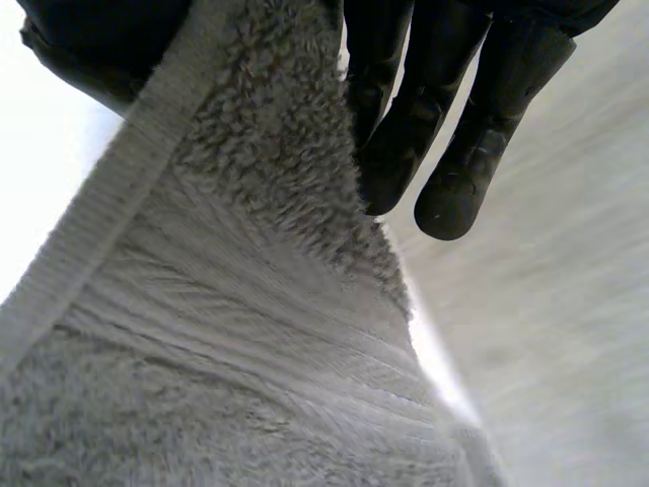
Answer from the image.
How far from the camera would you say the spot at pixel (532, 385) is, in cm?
The estimated depth of the spot at pixel (532, 385) from the camera is 49.0 cm.

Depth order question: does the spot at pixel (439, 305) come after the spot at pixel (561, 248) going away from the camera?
yes

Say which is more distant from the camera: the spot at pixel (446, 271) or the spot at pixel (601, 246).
Measured from the camera, the farther of the spot at pixel (446, 271) and the spot at pixel (601, 246) is the spot at pixel (446, 271).

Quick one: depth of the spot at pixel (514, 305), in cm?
The range from the camera to the spot at pixel (514, 305) is 51.7 cm.

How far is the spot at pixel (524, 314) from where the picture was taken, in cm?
Along the camera's viewing axis, the spot at pixel (524, 314) is 50.8 cm out.

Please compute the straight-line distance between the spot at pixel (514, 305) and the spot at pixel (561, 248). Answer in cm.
The 3D distance between the spot at pixel (514, 305) and the spot at pixel (561, 248) comes to 9.2 cm.

